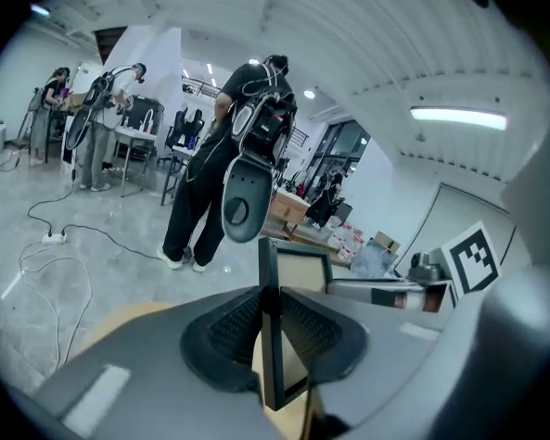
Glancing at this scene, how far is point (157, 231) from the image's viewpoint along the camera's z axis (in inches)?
46.05

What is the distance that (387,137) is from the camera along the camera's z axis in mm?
2297

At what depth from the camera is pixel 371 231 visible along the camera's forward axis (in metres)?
3.019

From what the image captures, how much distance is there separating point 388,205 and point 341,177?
4.347 ft

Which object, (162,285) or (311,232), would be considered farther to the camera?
(311,232)

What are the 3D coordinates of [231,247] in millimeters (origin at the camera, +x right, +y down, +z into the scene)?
(-511, 327, 1574)

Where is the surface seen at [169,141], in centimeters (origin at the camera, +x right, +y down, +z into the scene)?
(-191.3, -143.6, 196.8)

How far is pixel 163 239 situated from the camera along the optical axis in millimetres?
1136

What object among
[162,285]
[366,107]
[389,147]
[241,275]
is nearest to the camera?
[162,285]

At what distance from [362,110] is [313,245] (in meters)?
2.732

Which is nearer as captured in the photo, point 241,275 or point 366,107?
point 241,275

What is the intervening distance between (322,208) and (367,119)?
2.149m

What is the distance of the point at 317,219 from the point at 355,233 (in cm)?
96.9

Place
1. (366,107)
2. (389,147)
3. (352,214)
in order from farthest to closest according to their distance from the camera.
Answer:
1. (352,214)
2. (389,147)
3. (366,107)

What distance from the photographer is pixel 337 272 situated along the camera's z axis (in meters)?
2.302

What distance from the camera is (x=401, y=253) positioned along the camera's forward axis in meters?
2.259

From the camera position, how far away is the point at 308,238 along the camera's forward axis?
2598 mm

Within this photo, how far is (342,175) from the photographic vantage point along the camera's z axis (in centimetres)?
303.9

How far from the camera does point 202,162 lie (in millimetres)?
762

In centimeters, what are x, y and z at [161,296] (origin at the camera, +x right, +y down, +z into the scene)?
(-74.8, 51.0, 69.9)

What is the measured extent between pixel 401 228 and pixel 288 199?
257.7 centimetres

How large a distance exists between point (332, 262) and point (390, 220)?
175.4 cm

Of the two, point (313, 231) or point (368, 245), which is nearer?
point (368, 245)
